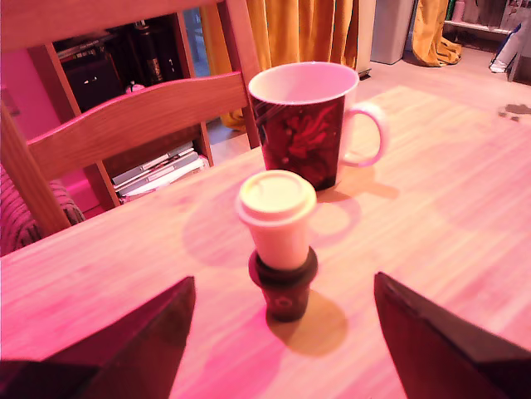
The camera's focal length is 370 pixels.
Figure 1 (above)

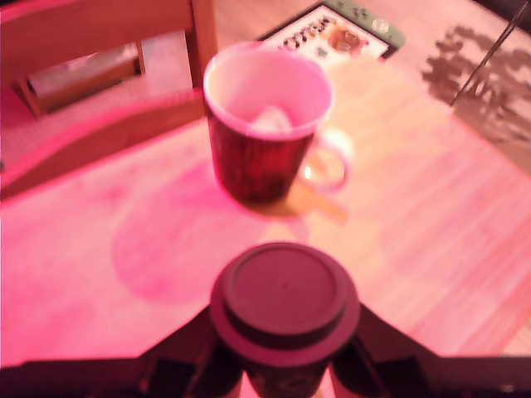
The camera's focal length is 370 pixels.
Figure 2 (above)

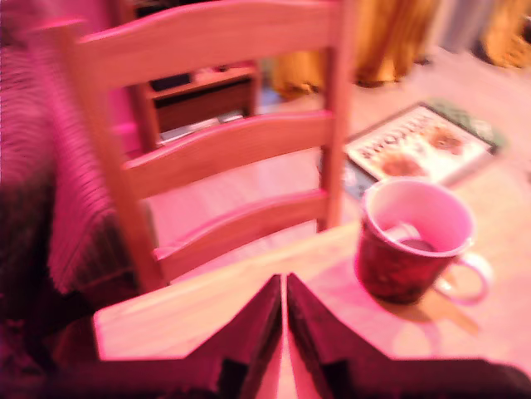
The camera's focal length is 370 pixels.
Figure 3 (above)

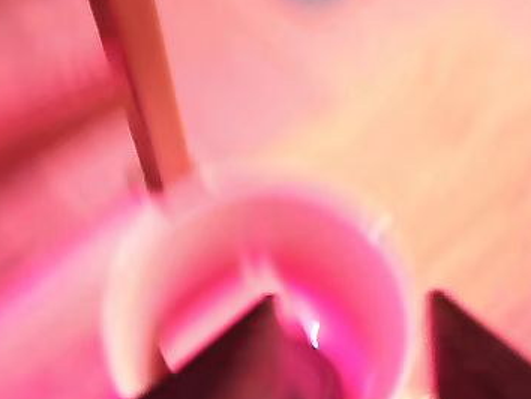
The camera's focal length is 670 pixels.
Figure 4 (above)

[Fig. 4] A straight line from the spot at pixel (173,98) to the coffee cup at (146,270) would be 0.30 meters long.
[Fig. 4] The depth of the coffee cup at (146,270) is 0.19 meters.
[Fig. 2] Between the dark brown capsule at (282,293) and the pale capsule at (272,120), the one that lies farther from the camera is the pale capsule.
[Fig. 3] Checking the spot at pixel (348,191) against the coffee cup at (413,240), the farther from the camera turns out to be the spot at pixel (348,191).
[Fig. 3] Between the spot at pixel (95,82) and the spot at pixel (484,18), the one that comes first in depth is the spot at pixel (95,82).
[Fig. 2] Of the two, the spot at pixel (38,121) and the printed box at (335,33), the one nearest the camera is the spot at pixel (38,121).
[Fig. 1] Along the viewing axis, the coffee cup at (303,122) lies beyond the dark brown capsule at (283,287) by 0.08 meters.
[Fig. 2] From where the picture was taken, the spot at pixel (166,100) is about 0.48 meters away.
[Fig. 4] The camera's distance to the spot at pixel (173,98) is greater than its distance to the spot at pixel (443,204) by 0.19 meters.
